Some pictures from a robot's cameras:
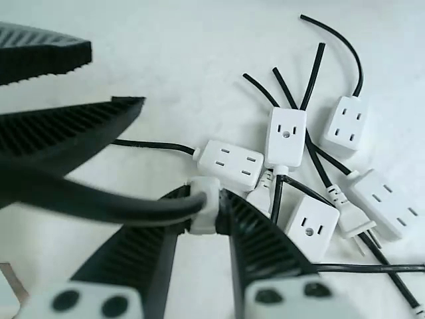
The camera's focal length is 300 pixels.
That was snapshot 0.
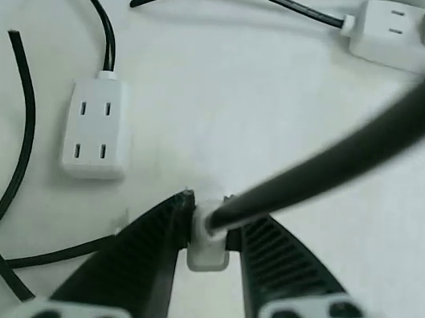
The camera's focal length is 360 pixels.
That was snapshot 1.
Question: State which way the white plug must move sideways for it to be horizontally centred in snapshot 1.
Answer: right

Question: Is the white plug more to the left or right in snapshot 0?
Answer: right

